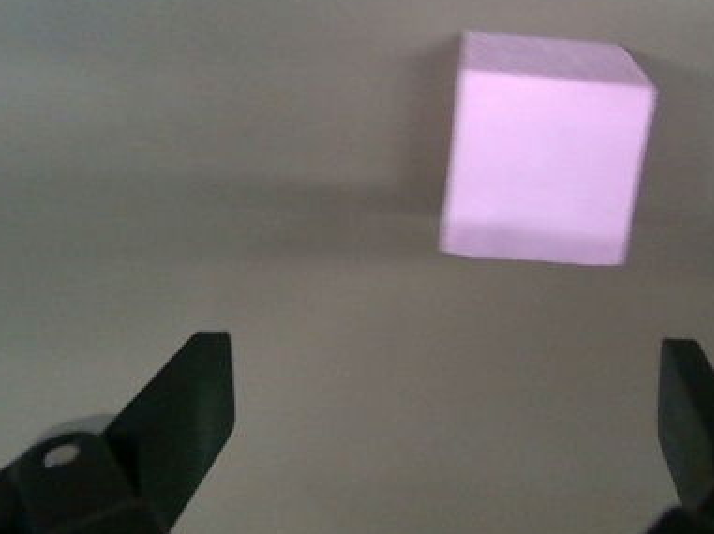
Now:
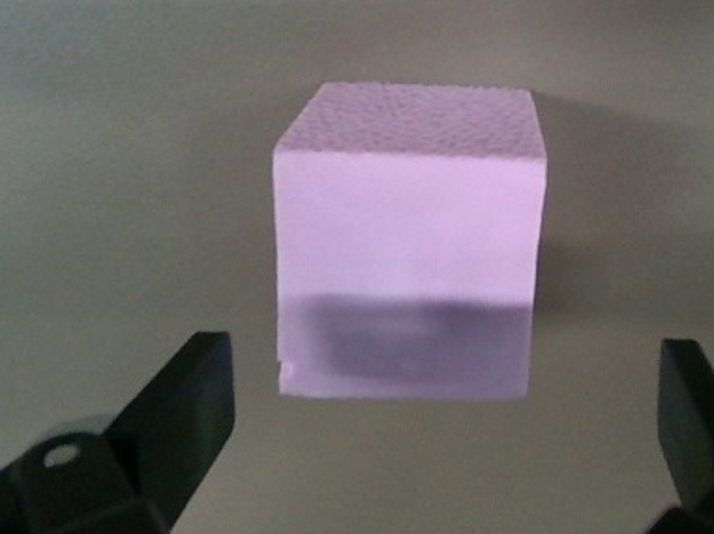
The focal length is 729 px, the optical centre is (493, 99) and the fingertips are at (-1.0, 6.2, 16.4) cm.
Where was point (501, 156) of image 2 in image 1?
[622, 86]
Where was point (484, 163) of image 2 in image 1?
[610, 90]
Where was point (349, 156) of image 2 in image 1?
[515, 77]
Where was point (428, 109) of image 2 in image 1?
[553, 52]
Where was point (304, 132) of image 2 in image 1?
[475, 59]
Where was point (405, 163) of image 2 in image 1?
[553, 86]
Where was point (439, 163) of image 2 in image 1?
[577, 87]
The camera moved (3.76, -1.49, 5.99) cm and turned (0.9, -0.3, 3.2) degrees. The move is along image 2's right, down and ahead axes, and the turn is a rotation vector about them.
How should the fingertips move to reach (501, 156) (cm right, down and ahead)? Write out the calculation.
Same point in image 1: (622, 86)
Lens distortion: small
With the camera's turn undone = (622, 86) rotated by (-0.9, 0.3, -3.2) degrees = (625, 90)
Shift in x = 625 - 501 = 124 px
Pixels from centre = 625 - 493 = 132 px
Depth = (focal length * move right - pixels from centre * move ahead) / shift = (729 * 3.76 - 132 * 5.99) / 124 = (2741.04 - 790.68) / 124 = 1950.36 / 124 = 15.7 cm
Right of the camera = (x - centre x) * depth / focal length = (501 - 493) * 15.7 / 729 = 0.2 cm
Down from the camera = (y - centre y) * depth / focal length = (156 - 99) * 15.7 / 729 = 1.2 cm
From the fingertips = (right, down, depth) - fingertips = (0.2, 1.2, 15.7) - (-1.0, 6.2, 16.4) = (1.2, -5.0, -0.7) cm
Would closing now pinch that exact spot? no
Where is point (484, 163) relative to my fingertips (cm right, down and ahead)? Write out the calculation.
Same point in image 1: (610, 90)
Lens distortion: small
With the camera's turn undone = (610, 90) rotated by (-0.9, 0.3, -3.2) degrees = (614, 95)
Shift in x = 614 - 484 = 130 px
Pixels from centre = 614 - 493 = 121 px
Depth = (focal length * move right - pixels from centre * move ahead) / shift = (729 * 3.76 - 121 * 5.99) / 130 = (2741.04 - 724.79) / 130 = 2016.25 / 130 = 15.5 cm
Right of the camera = (x - centre x) * depth / focal length = (484 - 493) * 15.5 / 729 = -0.2 cm
Down from the camera = (y - centre y) * depth / focal length = (163 - 99) * 15.5 / 729 = 1.4 cm
From the fingertips = (right, down, depth) - fingertips = (-0.2, 1.4, 15.5) - (-1.0, 6.2, 16.4) = (0.8, -4.8, -0.9) cm
Would closing now pinch that exact spot? no
